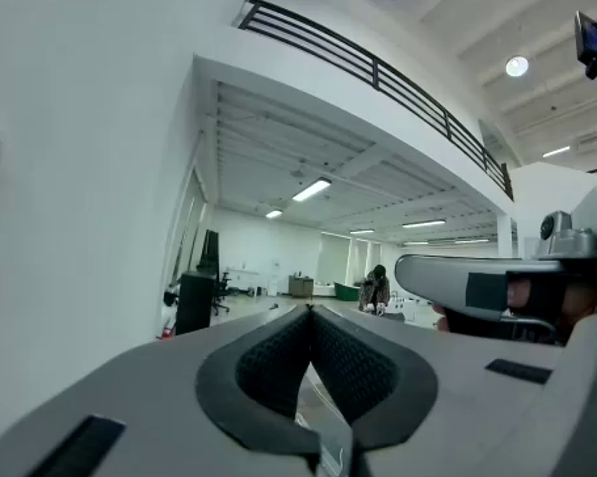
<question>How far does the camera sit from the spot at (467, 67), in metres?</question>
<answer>It's roughly 2.705 m from the lens.</answer>
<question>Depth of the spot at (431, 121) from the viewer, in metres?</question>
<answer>Around 2.220 m.</answer>
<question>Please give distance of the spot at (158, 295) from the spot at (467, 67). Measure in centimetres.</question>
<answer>710.9 cm</answer>
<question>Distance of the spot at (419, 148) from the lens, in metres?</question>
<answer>The camera is 1.678 m from the spot at (419, 148).</answer>
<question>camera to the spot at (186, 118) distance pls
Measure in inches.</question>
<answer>Looks like 54.0 in.</answer>
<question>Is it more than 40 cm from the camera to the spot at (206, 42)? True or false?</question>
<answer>True.</answer>
